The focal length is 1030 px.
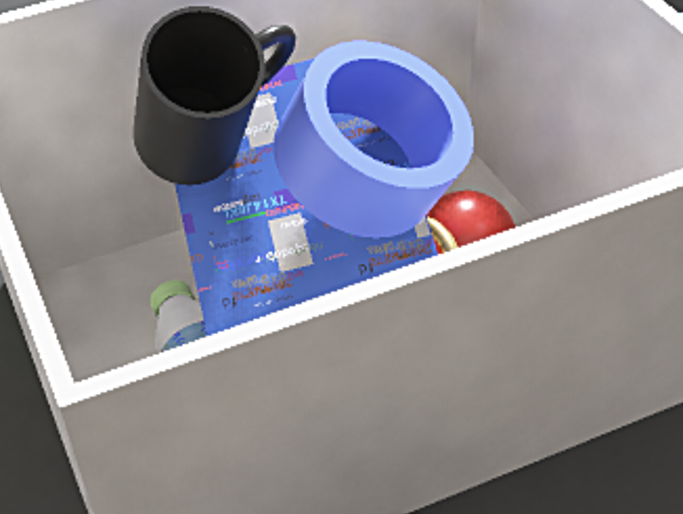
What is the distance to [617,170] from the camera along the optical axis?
69.9cm

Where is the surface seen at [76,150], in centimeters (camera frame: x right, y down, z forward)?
(-18.3, -7.4, 70.0)

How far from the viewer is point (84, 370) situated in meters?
0.70

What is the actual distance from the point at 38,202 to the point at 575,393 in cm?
38.2

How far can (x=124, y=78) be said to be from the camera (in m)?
0.68

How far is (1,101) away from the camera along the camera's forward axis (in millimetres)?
647

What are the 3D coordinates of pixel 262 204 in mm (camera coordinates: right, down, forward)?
(-48, -32, 628)

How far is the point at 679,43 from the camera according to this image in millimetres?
610

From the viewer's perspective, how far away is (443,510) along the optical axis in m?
0.64

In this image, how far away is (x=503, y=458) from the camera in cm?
64.2

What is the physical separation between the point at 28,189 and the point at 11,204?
16 mm

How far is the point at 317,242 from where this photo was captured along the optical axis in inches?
24.38

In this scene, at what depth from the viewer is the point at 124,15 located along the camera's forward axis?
649 mm

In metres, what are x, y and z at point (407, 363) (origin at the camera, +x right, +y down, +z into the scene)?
(0.033, 0.053, 0.518)
